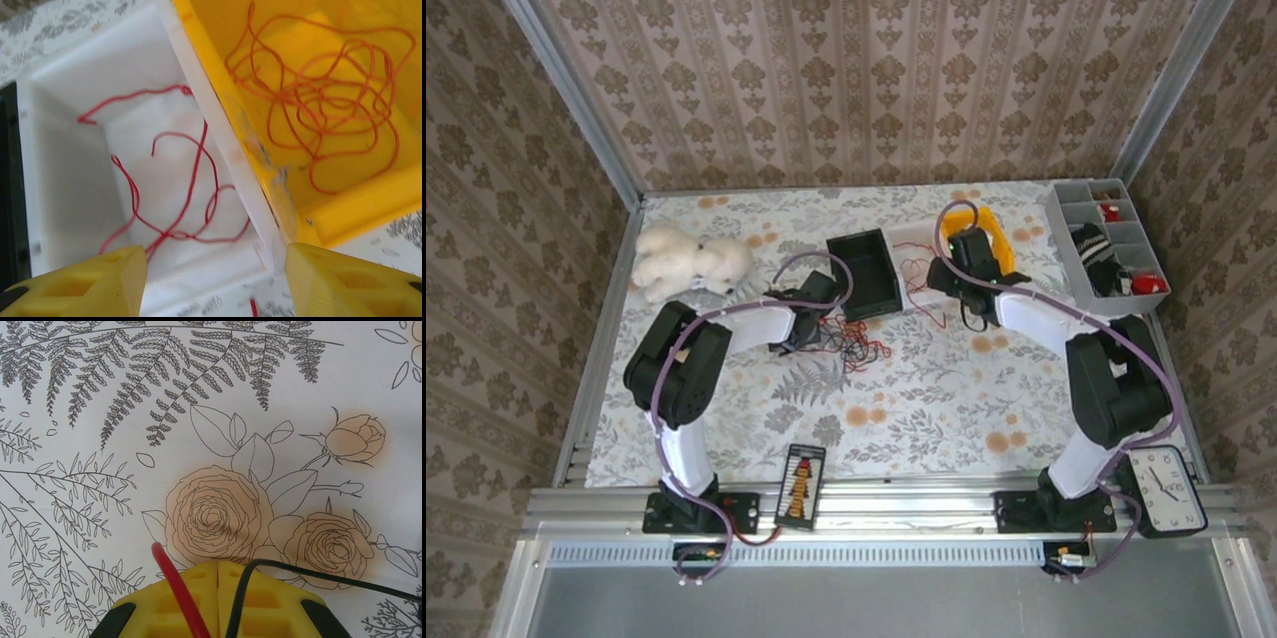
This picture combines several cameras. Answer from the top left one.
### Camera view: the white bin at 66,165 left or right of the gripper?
left

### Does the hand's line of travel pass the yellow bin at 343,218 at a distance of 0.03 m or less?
no

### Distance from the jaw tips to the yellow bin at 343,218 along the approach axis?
0.035 m

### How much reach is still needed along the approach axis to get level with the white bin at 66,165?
0.093 m

